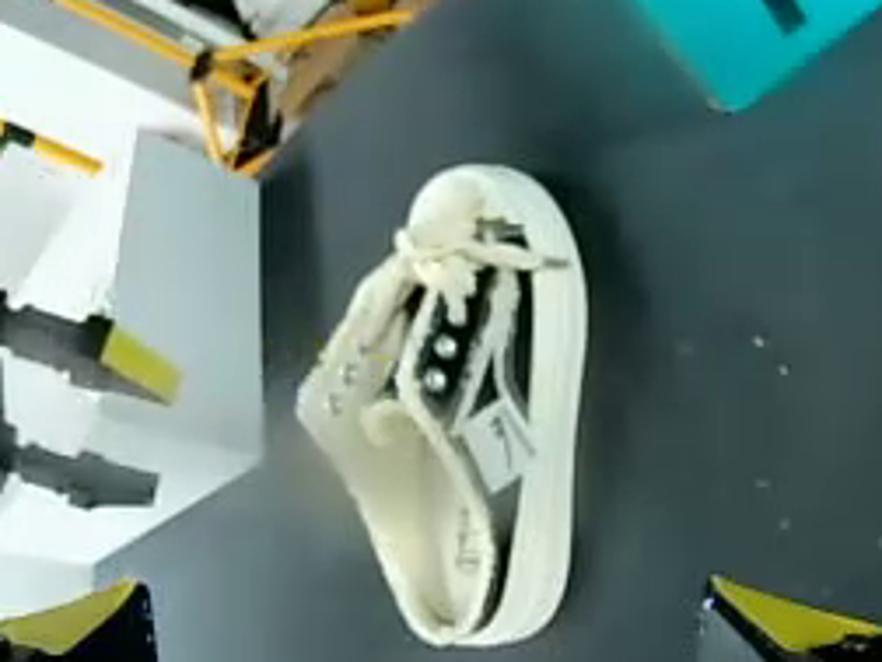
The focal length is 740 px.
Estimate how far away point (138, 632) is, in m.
0.107
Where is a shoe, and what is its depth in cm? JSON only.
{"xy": [439, 401], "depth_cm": 32.0}
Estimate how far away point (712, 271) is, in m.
0.335
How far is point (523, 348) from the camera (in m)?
0.358
